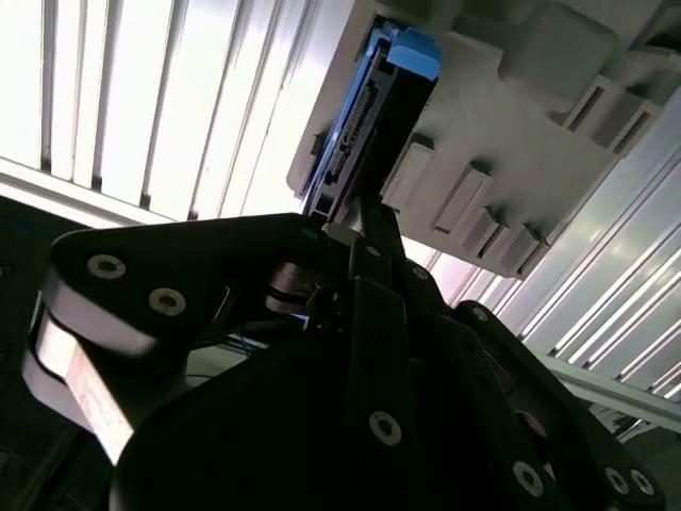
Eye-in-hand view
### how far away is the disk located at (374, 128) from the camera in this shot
14.9 centimeters

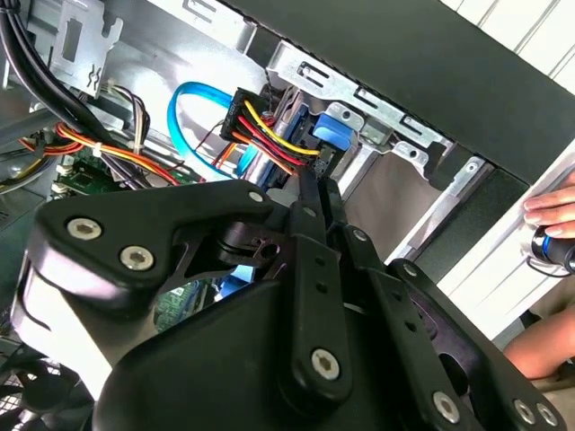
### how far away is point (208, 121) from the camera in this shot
31.3 centimeters

